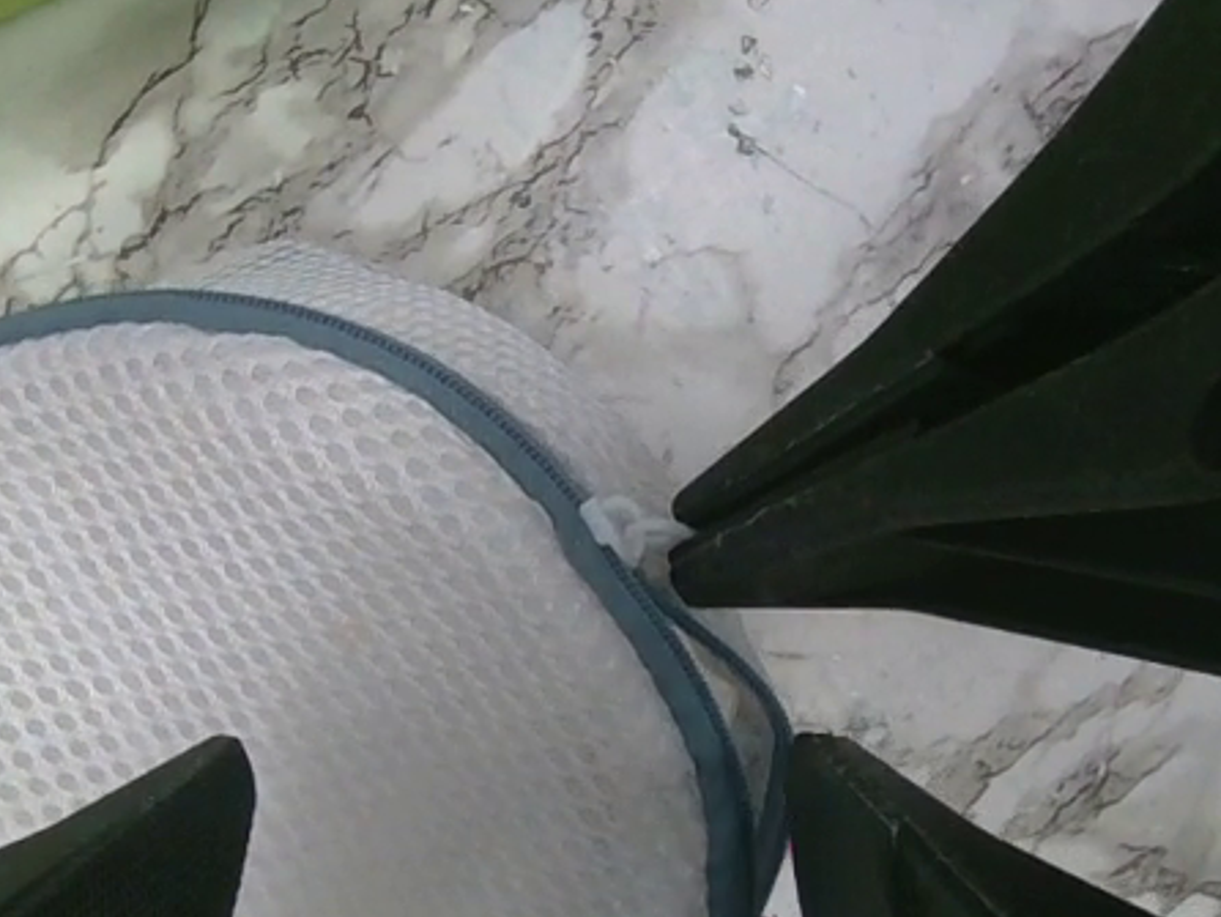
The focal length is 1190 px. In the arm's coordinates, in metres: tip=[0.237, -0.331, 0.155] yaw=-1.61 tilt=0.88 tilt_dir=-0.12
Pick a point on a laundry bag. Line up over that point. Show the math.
Laundry bag: at (253, 507)
Where the gripper would land: (515, 756)
Offset right in the picture ≈ -0.034 m
Offset up in the picture ≈ 0.032 m
Picture right, in the arm's axes = (cos(yaw), sin(yaw)) = (cos(-1.61), sin(-1.61)) = (-0.039, -0.999)
Picture up, in the arm's axes = (-sin(yaw), cos(yaw)) = (0.999, -0.039)
Move = offset right * picture right + offset up * picture up = -0.034 * (-0.039, -0.999) + 0.032 * (0.999, -0.039) = (0.033, 0.033) m
New position = tip + move = (0.237, -0.331) + (0.033, 0.033) = (0.270, -0.298) m
Distance to move = sqrt(0.033^2 + 0.033^2) = 0.047 m
Lined up already (within 0.02 m)? 0.047 >= 0.02, so no
